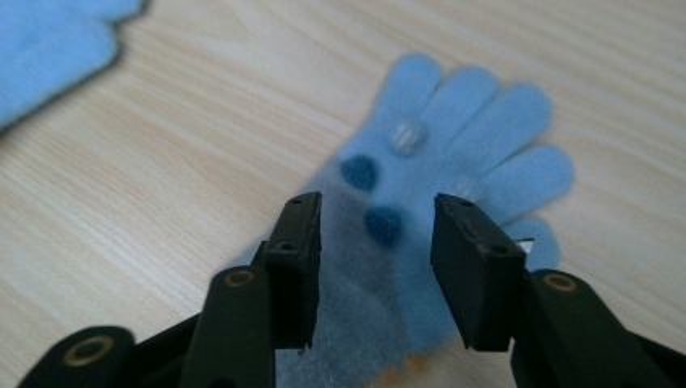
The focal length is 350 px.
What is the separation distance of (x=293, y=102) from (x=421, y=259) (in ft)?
0.255

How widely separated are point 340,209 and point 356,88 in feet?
0.168

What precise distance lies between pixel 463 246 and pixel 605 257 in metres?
0.080

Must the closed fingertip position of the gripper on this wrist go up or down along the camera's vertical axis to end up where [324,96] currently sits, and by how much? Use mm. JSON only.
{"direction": "up", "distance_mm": 45}

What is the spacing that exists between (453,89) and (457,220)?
6.7 centimetres

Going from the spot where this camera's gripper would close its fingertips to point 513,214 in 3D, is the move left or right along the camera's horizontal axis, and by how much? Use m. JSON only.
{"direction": "right", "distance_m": 0.051}

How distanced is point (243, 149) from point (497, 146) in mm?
94

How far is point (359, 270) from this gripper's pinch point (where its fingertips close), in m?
0.018

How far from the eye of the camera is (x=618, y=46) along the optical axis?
13.3 cm

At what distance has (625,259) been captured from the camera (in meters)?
0.121

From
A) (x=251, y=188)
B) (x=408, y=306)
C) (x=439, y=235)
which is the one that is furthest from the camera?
(x=251, y=188)

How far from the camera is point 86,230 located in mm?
136

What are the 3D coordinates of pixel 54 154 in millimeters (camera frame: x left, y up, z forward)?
(117, 16, 142)

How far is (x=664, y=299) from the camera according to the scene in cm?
11.8

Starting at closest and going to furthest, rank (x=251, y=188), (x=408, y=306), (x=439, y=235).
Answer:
(x=439, y=235)
(x=408, y=306)
(x=251, y=188)

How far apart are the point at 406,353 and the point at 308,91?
0.102 m

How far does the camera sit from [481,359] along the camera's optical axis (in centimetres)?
11.9

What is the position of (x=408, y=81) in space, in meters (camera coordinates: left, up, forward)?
(-0.025, 0.042, 0.131)

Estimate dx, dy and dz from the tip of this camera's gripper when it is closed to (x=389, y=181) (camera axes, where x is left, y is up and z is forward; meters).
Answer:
(-0.007, 0.011, 0.004)

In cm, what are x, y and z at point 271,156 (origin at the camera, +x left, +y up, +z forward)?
(2.7, 1.5, 13.6)

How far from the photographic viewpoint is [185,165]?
13.7 centimetres

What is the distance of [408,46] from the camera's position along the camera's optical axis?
13.9cm

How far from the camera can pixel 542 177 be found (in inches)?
4.87

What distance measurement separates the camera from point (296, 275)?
0.227 feet

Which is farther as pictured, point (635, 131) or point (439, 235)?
point (635, 131)

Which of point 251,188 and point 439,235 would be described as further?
point 251,188
